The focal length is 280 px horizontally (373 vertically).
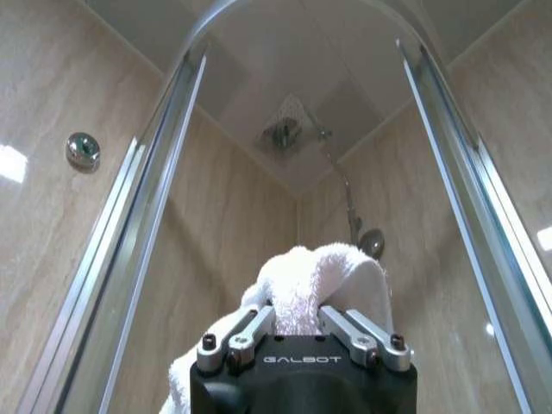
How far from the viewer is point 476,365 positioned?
76.1cm

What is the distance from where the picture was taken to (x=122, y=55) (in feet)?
3.777

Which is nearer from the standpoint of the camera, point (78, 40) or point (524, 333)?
point (524, 333)

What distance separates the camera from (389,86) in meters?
1.219

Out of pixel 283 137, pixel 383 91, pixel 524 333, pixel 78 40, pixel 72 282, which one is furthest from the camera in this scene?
pixel 283 137

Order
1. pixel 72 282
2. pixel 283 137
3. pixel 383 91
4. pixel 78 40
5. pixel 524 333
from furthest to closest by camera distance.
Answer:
pixel 283 137
pixel 383 91
pixel 78 40
pixel 72 282
pixel 524 333

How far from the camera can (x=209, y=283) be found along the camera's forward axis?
3.564 feet

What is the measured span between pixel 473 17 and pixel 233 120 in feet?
3.358

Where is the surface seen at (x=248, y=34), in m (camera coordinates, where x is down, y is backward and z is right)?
(-0.527, -1.117, -0.120)

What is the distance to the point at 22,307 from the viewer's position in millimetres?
682

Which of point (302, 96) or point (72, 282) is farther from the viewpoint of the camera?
point (302, 96)

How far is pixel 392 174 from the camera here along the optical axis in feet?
3.952

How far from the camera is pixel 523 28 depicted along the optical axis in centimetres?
98.9

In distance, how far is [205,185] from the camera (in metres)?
1.238

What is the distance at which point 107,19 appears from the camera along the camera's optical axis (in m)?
1.126

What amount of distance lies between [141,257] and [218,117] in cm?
99.2

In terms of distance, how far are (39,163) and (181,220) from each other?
44.7 centimetres

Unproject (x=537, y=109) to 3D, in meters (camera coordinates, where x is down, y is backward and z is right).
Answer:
(-0.240, -0.880, 0.816)

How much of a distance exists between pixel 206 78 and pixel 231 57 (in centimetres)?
13.6

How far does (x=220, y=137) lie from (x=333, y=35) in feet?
2.097

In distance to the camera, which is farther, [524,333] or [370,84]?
[370,84]

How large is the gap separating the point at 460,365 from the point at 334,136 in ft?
2.930

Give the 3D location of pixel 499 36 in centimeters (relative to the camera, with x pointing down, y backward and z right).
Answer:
(-48.8, -104.2, 82.5)
